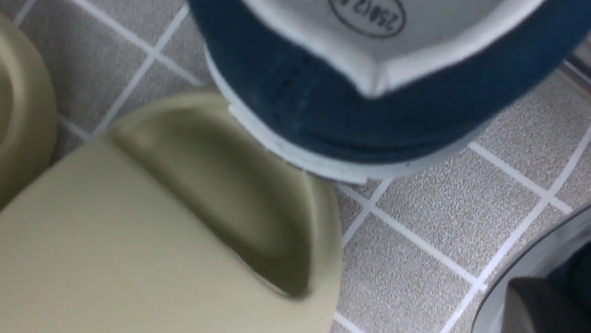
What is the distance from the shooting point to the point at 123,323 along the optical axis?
16.2cm

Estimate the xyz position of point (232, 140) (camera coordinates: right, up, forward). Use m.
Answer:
(-0.021, 0.009, 0.203)

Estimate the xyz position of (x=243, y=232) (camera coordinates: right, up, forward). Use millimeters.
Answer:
(-17, -22, 201)

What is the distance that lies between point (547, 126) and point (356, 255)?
8.5 cm

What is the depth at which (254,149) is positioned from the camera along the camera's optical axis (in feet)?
0.661

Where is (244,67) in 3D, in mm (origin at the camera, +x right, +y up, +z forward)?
(-7, 13, 80)

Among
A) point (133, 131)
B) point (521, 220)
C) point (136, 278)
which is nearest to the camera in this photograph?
point (136, 278)

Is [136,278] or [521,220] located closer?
[136,278]

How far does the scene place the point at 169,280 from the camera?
16.9 centimetres

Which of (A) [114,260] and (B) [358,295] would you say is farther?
(B) [358,295]

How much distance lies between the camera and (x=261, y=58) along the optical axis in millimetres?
78

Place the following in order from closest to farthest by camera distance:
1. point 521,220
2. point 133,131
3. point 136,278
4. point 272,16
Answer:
point 272,16 < point 136,278 < point 133,131 < point 521,220

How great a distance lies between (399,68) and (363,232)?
6.21 inches

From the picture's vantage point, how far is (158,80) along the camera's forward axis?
224 millimetres

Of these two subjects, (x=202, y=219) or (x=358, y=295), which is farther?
(x=358, y=295)

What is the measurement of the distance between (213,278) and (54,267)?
42 millimetres

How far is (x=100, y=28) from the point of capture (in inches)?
9.03

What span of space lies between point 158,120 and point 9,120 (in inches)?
1.91

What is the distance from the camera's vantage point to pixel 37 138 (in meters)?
0.207

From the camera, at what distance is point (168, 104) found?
20.0 centimetres

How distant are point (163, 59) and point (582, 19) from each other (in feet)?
0.556

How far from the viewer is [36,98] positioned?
20.6 centimetres
